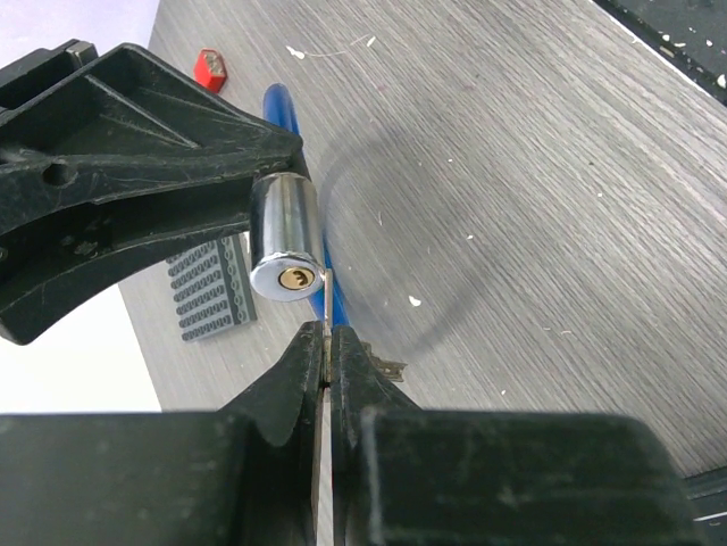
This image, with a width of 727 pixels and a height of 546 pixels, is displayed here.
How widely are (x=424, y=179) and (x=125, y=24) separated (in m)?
0.514

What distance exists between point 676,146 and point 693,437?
0.131 metres

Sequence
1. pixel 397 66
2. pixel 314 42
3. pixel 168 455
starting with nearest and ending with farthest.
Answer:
pixel 168 455 < pixel 397 66 < pixel 314 42

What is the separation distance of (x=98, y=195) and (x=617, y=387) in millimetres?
249

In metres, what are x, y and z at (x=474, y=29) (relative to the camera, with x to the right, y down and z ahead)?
(0.064, -0.142, 0.289)

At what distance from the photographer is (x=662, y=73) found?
0.225 m

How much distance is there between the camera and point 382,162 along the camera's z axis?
0.351m

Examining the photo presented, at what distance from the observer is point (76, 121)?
16.7cm

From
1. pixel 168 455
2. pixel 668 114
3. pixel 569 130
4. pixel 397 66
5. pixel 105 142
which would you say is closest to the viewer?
pixel 168 455

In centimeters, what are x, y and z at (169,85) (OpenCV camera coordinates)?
(-7.4, -7.1, 18.2)

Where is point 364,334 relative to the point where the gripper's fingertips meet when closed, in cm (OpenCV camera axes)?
(1.2, 2.9, 23.3)

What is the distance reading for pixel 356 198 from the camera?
374 mm

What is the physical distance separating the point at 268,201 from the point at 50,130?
78mm

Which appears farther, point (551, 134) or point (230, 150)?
point (551, 134)

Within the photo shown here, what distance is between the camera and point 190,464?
31 millimetres

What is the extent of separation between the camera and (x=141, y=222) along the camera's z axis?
0.185 meters

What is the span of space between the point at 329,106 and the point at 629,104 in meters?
0.218

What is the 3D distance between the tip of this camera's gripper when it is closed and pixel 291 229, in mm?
36

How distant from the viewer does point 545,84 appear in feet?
0.862

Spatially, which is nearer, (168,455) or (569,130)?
(168,455)

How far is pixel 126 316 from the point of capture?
79.3 cm

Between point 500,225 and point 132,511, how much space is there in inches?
10.99

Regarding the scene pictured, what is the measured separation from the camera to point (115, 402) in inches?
27.71

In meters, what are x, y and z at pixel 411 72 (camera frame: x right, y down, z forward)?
(0.031, -0.131, 0.323)

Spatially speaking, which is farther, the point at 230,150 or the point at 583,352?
the point at 583,352

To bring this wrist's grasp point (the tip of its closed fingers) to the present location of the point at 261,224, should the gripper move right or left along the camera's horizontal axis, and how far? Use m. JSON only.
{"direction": "left", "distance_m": 0.021}

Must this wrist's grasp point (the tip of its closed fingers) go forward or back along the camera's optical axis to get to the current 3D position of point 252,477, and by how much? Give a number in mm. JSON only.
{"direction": "back", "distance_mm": 107}
